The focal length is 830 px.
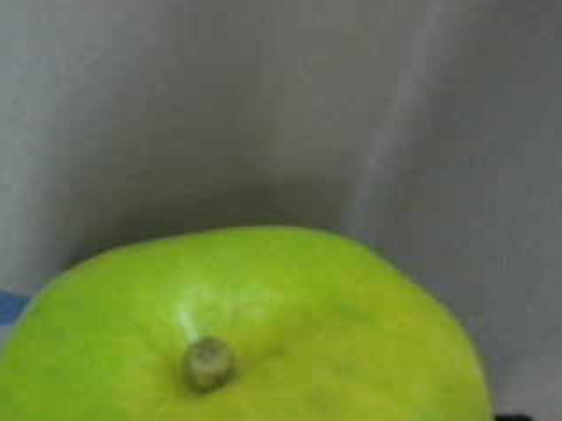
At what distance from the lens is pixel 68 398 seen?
11.9 centimetres

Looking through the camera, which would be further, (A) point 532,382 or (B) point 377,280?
(A) point 532,382

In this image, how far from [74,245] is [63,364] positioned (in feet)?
0.128

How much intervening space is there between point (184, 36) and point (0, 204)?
47 millimetres

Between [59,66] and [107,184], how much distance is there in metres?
0.024

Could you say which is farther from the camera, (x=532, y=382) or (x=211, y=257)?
(x=532, y=382)

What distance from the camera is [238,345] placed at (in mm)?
129

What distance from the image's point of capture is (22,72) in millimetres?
143

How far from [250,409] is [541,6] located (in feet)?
0.283

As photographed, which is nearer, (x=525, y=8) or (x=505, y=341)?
(x=525, y=8)

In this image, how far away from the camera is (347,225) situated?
0.163 metres

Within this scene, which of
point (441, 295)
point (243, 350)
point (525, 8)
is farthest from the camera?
point (441, 295)

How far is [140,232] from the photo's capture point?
0.519 ft

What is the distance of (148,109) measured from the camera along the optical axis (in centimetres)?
14.8

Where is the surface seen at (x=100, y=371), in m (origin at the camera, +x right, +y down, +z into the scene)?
(-0.026, 0.024, 0.121)

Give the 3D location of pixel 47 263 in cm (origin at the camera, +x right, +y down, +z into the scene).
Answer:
(-4.5, 1.0, 15.9)

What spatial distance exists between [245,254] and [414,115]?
0.139ft

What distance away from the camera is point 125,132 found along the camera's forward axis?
0.150m

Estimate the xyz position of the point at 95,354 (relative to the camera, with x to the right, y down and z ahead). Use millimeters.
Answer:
(-28, 21, 123)

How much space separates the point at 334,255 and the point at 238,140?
1.13 inches

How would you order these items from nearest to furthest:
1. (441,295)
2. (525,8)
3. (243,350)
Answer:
(243,350) → (525,8) → (441,295)

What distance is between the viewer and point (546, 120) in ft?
0.520

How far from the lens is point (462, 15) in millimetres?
148
